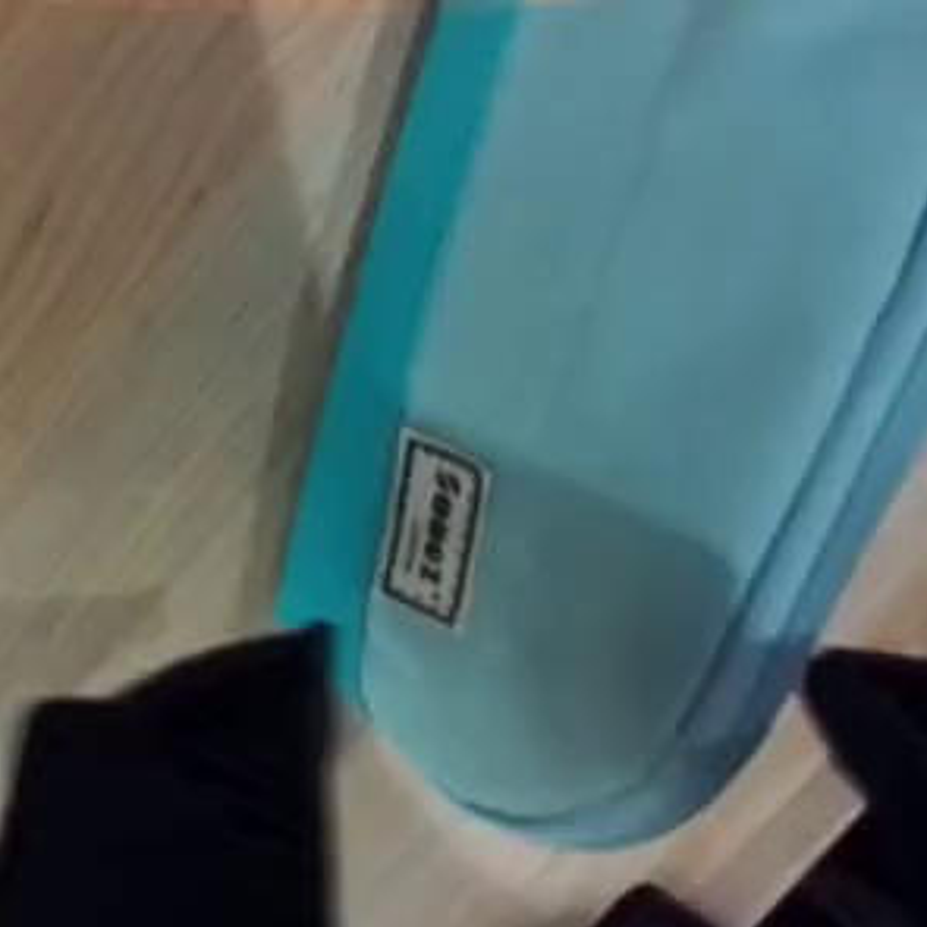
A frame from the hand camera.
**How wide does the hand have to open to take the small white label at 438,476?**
17 millimetres

